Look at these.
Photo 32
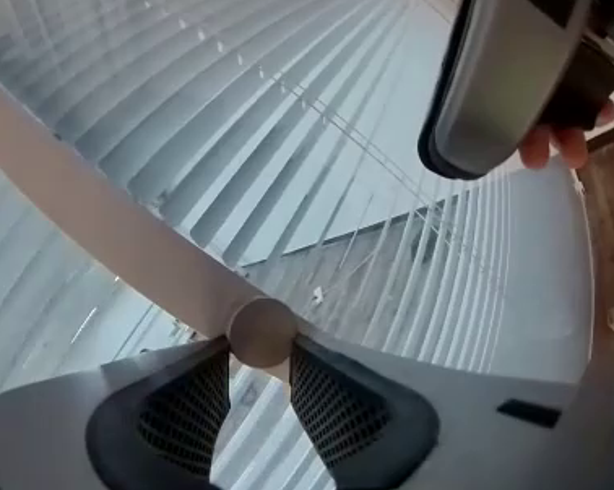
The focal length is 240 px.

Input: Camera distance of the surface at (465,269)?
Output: 289 millimetres
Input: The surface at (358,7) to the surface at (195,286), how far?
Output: 483 millimetres
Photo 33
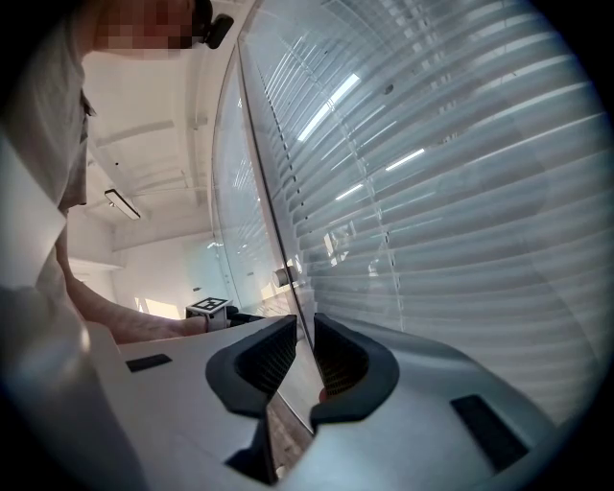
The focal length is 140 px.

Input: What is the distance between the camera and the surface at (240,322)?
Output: 217 millimetres
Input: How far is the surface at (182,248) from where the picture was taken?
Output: 3312 millimetres
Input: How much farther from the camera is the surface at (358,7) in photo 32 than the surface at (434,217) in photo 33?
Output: 214 millimetres
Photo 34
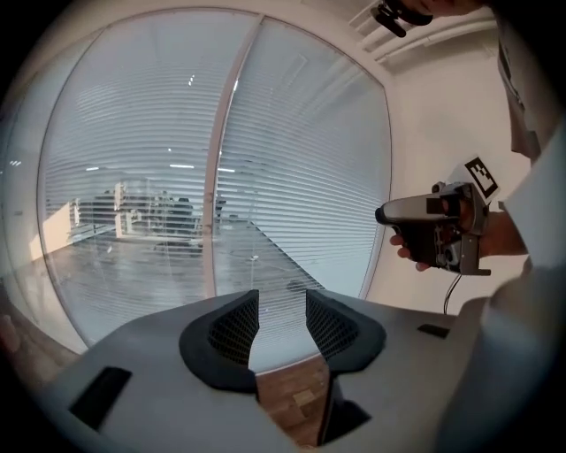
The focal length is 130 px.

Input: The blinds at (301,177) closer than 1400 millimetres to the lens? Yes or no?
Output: Yes
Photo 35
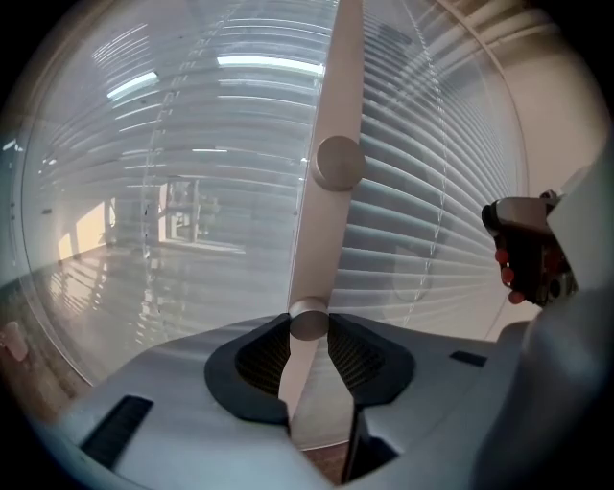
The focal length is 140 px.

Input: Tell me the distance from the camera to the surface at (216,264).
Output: 116 millimetres
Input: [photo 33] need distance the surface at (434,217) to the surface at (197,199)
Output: 4956 millimetres
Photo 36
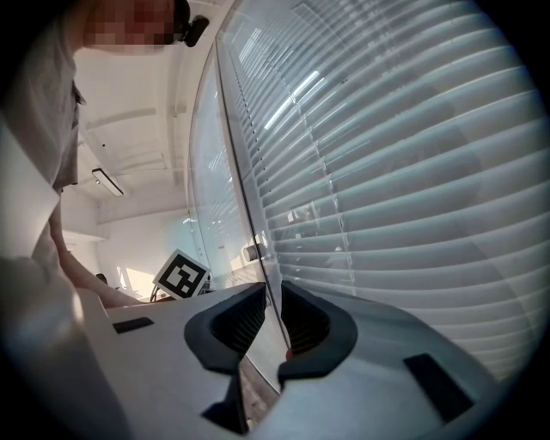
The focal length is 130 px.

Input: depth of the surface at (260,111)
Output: 215 millimetres
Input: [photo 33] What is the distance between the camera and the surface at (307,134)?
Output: 187 millimetres
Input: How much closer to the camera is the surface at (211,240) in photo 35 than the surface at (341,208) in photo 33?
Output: 61 millimetres
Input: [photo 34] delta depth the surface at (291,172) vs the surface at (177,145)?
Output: 190 millimetres
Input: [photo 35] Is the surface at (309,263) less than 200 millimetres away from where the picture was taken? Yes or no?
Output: Yes
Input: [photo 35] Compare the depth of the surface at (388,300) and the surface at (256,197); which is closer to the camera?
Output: The surface at (256,197)
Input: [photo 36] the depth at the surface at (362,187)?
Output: 116 millimetres
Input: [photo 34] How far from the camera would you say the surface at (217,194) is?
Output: 449 millimetres
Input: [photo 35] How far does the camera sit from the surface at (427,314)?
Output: 190 millimetres
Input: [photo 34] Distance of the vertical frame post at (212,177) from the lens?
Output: 412 millimetres
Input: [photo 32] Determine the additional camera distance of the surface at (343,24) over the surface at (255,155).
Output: 81 millimetres
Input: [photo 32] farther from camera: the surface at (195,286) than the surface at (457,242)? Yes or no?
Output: No
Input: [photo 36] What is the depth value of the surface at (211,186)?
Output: 564 millimetres
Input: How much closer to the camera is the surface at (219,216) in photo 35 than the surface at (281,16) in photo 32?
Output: 118 millimetres
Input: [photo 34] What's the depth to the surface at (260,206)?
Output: 522 millimetres
